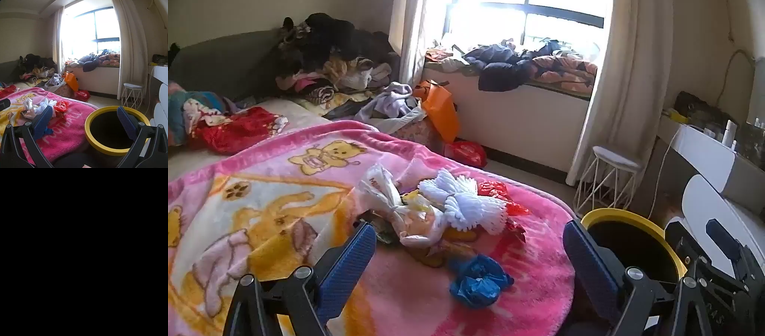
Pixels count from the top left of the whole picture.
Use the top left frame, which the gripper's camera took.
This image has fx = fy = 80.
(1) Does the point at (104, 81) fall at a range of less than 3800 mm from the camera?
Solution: Yes
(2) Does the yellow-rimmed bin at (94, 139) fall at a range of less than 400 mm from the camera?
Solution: Yes
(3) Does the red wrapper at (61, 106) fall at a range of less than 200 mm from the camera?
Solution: No
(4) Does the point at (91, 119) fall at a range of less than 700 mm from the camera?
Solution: Yes
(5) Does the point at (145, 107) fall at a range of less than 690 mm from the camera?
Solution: No
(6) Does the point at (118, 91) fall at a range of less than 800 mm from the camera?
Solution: No
